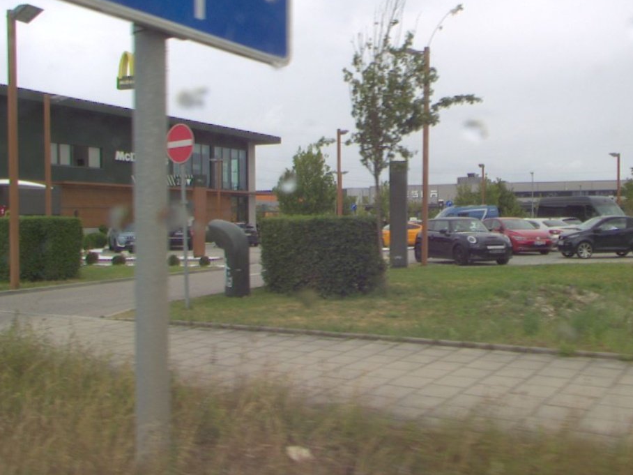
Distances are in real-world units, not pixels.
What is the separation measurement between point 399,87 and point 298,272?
3807 mm

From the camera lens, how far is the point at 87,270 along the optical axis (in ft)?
67.0

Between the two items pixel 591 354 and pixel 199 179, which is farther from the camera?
pixel 199 179

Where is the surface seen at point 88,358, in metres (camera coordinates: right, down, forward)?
(-2.16, 1.11, 6.67)

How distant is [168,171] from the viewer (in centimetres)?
460

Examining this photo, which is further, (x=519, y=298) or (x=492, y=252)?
(x=492, y=252)

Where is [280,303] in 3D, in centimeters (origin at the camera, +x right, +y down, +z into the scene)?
(-58, 106, 1145)

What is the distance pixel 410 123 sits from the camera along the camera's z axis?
38.7 ft

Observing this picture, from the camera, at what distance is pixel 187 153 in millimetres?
10823

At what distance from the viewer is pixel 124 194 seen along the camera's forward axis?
52.0m

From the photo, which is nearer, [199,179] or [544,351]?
[544,351]

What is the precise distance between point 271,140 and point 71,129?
21701mm

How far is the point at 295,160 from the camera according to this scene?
35852mm

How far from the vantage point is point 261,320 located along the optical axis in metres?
9.52

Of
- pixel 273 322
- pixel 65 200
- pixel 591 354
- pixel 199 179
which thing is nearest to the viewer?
pixel 591 354

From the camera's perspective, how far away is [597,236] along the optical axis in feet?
74.5

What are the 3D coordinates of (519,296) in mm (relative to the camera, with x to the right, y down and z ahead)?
(3434, 962, 11357)

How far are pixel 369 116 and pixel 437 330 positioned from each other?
5456 millimetres

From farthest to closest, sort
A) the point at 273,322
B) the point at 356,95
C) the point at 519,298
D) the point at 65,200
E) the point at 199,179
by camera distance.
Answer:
the point at 65,200 → the point at 199,179 → the point at 356,95 → the point at 519,298 → the point at 273,322

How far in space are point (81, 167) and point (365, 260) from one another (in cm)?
4034

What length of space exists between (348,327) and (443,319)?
64.4 inches

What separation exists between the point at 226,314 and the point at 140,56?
6.31 meters

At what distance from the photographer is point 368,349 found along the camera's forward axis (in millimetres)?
7620
